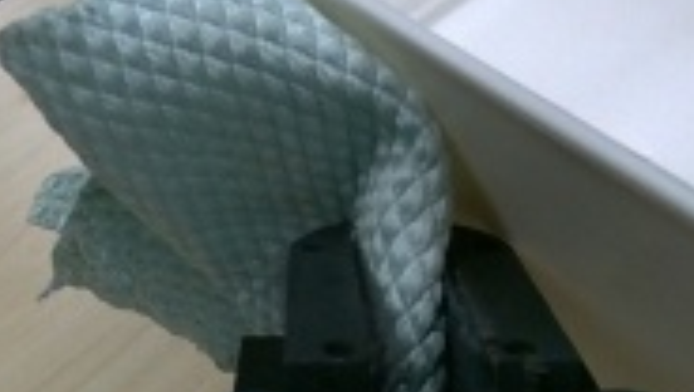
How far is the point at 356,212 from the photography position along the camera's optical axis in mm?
109

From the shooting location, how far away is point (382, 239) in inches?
3.84

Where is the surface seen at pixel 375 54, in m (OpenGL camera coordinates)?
(0.003, 0.018, -0.103)

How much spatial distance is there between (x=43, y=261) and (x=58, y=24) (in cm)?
21.1

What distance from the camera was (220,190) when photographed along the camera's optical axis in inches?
4.33

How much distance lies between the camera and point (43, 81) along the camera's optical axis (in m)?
0.096

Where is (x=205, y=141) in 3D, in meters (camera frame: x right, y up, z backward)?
(-0.018, 0.007, -0.103)

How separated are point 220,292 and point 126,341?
0.135 metres

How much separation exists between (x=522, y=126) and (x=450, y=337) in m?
0.024

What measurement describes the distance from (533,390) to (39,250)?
0.820 ft

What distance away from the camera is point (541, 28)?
0.279m

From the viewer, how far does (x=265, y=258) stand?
122 millimetres

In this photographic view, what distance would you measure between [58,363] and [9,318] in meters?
0.031

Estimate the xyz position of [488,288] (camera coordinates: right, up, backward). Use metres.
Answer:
(0.015, -0.010, -0.090)

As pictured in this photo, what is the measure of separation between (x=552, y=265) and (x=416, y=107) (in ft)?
0.084

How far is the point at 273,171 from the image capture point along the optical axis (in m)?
0.107

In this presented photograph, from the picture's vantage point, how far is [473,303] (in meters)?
0.087

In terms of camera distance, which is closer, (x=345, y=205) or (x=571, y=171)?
(x=571, y=171)

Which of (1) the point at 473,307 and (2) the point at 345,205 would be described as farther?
(2) the point at 345,205

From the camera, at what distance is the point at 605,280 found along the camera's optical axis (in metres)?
0.093
